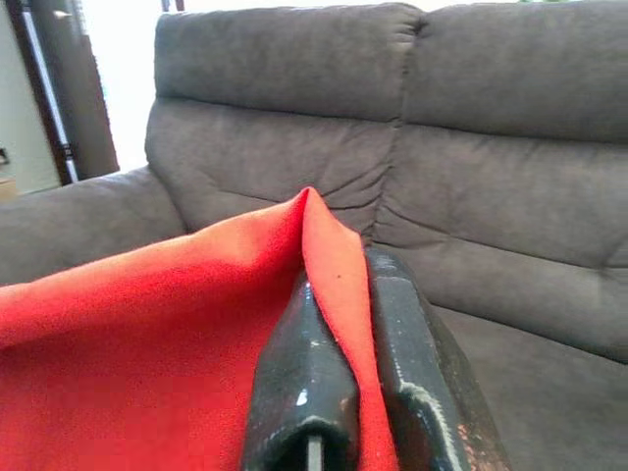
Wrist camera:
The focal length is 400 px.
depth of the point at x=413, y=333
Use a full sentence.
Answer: Looking through the camera, the point at x=413, y=333 is about 6.0 centimetres away.
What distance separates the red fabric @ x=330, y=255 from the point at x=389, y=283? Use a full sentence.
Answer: Measured point to point, the red fabric @ x=330, y=255 and the point at x=389, y=283 are 1.2 centimetres apart.
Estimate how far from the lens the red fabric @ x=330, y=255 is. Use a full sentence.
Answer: Seen from the camera, the red fabric @ x=330, y=255 lies at a depth of 7.3 centimetres.
